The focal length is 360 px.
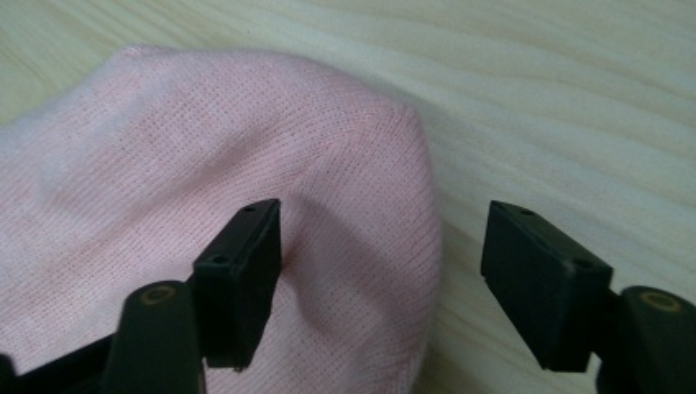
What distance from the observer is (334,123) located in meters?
0.104

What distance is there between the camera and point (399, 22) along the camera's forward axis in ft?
0.453

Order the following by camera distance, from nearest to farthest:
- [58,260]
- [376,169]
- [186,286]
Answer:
[186,286] < [376,169] < [58,260]

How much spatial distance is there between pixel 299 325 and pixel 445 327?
54 millimetres

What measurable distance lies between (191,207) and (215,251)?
0.050m

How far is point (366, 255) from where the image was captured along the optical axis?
10.0cm

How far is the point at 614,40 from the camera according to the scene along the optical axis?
12.4 centimetres

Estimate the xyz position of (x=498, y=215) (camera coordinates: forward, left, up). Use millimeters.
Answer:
(89, -38, -5)

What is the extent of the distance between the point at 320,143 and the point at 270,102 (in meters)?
0.019

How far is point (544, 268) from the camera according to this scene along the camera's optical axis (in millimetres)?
70

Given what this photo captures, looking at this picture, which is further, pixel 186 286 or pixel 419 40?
pixel 419 40

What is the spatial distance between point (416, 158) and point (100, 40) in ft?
0.520

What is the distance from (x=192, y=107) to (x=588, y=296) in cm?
10.9

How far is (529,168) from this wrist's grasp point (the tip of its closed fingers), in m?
0.059

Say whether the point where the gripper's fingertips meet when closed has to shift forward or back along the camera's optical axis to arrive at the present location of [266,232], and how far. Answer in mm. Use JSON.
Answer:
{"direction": "back", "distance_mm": 32}

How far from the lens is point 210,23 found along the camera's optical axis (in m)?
0.153

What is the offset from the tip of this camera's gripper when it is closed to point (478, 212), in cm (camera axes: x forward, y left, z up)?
(1.4, -3.8, 0.1)

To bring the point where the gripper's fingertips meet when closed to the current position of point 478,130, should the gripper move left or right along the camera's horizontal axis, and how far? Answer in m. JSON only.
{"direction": "right", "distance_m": 0.039}

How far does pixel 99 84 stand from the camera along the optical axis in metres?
0.112

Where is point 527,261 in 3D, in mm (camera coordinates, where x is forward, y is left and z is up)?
(76, -39, -14)

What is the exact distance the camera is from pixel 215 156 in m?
0.109

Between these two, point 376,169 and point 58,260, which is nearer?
point 376,169

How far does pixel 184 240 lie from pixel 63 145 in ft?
0.177

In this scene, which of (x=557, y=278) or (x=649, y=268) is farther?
(x=649, y=268)

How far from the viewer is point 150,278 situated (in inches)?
4.14

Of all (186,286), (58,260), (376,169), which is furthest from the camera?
(58,260)

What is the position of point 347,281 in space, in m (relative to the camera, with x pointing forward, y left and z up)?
(0.101, 0.000, -0.024)
